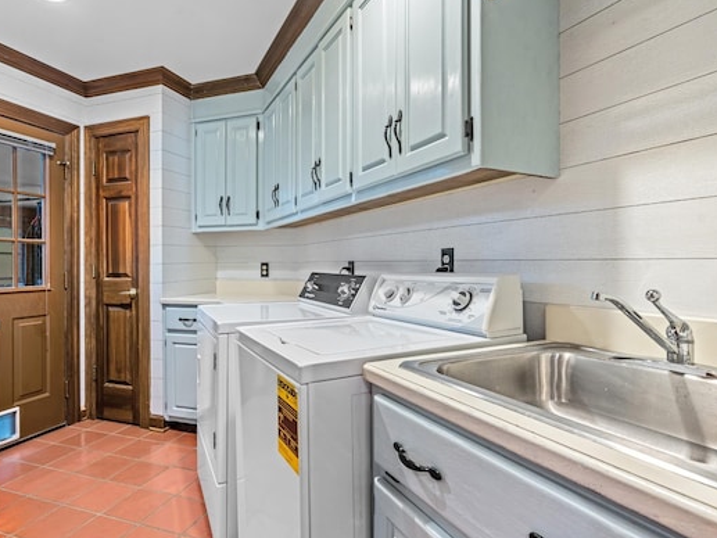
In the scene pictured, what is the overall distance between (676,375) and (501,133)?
72cm

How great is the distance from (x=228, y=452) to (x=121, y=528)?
68cm

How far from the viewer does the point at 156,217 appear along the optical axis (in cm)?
294

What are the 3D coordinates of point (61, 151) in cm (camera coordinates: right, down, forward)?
(-208, -82, 292)

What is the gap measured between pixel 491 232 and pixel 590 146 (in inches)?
15.6

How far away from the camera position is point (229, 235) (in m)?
3.42

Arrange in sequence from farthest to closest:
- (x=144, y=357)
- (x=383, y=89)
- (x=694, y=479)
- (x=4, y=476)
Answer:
1. (x=144, y=357)
2. (x=4, y=476)
3. (x=383, y=89)
4. (x=694, y=479)

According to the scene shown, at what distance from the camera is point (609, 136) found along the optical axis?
122 cm

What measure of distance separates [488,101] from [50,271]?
2.98 m

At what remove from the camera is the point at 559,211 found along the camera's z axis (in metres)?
1.33

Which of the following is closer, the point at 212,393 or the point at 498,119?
the point at 498,119

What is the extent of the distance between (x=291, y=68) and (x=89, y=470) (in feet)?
8.23

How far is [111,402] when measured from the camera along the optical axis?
9.83ft

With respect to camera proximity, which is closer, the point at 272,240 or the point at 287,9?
the point at 287,9

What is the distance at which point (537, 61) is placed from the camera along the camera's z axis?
1.30 meters

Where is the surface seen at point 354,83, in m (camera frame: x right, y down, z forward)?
(-0.02, -0.74, 1.73)

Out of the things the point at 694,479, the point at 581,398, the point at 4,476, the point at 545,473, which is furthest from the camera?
the point at 4,476

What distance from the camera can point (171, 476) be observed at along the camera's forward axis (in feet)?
7.34

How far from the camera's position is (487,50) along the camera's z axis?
1.19 m

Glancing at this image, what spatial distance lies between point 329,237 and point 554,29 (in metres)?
1.62

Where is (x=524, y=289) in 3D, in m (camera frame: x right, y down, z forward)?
(0.54, 0.07, 1.43)

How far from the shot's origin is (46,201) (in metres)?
2.81
